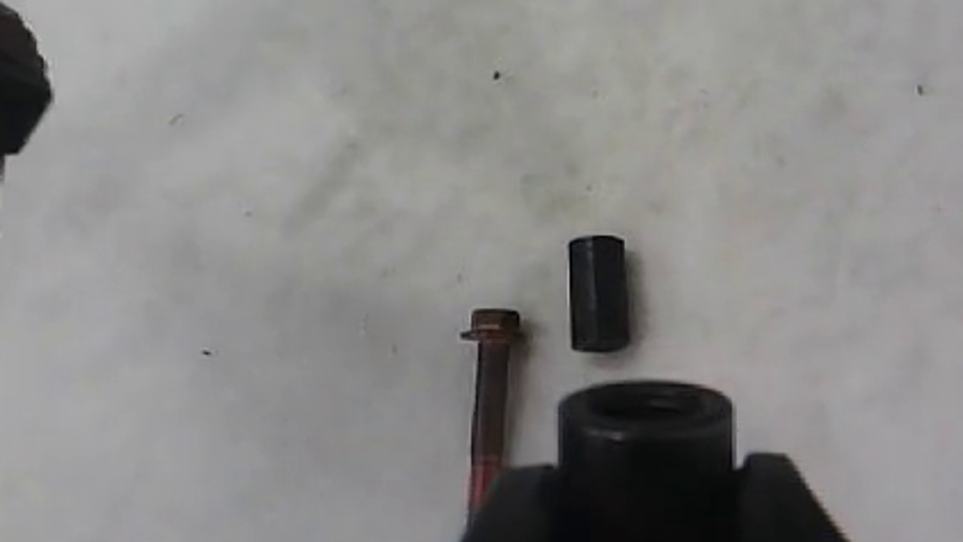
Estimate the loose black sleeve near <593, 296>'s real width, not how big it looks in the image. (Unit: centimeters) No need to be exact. 2 centimeters.
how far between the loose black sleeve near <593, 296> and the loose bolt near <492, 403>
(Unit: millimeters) 49 millimeters.
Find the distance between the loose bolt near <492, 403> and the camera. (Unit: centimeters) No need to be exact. 36 centimeters.
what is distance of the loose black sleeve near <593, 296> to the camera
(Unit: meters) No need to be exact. 0.35 meters.
